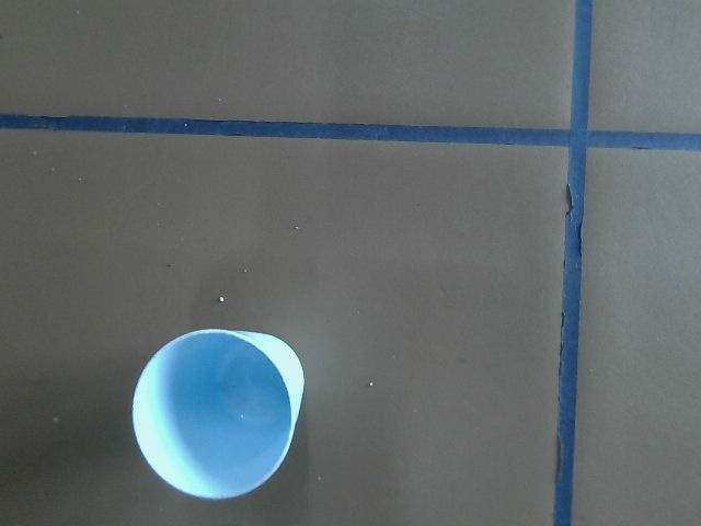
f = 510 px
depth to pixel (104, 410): 299 mm.
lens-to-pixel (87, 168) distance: 311 mm.
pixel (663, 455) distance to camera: 272 mm.
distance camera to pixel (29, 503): 298 mm.
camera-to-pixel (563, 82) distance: 291 mm.
